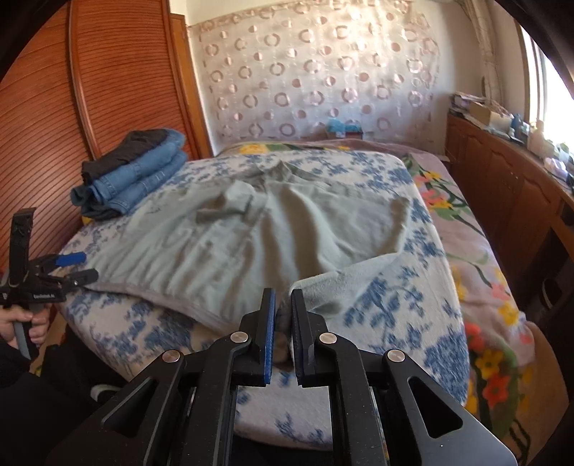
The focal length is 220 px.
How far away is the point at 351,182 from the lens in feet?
1.056

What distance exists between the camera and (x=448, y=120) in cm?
137.4

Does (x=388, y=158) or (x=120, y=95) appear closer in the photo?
(x=388, y=158)

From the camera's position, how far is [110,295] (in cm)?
20.4

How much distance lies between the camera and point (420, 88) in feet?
4.294

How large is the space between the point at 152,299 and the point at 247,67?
7.362ft

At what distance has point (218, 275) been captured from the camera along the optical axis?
0.203 meters

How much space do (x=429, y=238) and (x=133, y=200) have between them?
495mm

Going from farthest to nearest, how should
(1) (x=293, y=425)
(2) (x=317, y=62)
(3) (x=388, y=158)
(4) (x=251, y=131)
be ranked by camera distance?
(4) (x=251, y=131)
(2) (x=317, y=62)
(3) (x=388, y=158)
(1) (x=293, y=425)

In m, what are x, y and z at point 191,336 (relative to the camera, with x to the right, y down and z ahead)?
(-0.075, 0.082, 0.161)

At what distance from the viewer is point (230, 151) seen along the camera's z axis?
4.575 feet

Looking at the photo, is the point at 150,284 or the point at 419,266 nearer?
the point at 419,266

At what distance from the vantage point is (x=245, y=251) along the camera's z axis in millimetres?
225

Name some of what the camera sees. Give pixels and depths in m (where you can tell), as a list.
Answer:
- wooden cabinet (502, 185)
- flowered bedspread (466, 251): 0.489 m

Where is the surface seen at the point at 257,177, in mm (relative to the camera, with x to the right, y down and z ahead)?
(-39, -97, 349)

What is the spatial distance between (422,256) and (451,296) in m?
0.054

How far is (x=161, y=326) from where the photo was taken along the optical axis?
0.557 ft

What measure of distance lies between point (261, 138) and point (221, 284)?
220.4 centimetres
